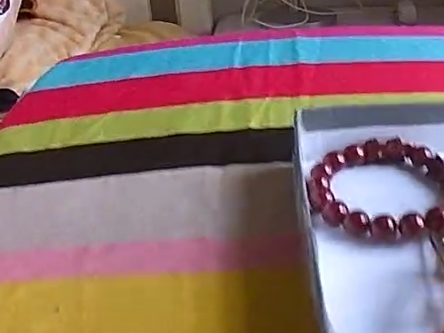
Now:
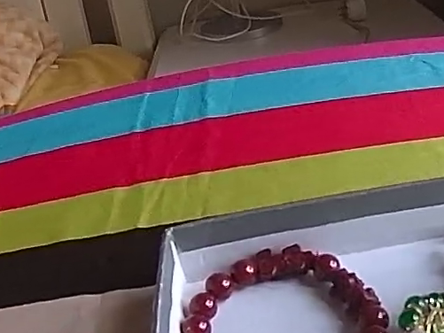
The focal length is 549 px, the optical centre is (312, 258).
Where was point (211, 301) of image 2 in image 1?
[329, 169]
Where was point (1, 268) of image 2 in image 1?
[118, 149]
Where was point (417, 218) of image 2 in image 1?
out of view
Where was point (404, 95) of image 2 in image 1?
out of view
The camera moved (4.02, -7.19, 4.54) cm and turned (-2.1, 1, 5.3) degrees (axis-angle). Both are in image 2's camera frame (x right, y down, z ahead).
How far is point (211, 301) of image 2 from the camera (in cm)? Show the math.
Same point in image 1: (329, 169)
Lens distortion: small
Corrected for the turn = (329, 169) rotated by (2.1, -1, -5.3) degrees = (310, 148)
Disparity in y = 148 - 301 = -153 px
Pixels from centre = 148 - 258 = -110 px
Depth = (focal length · move down - pixels from centre · move ahead) / disparity = (549 · (-7.19) - (-110) · 4.54) / (-153) = (-3947.31 - (-499.4)) / (-153) = -3447.91 / (-153) = 22.5 cm
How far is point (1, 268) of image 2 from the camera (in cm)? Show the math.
Same point in image 1: (118, 149)
Lens distortion: too large to triangulate
Estimated depth ≈ 26.5 cm
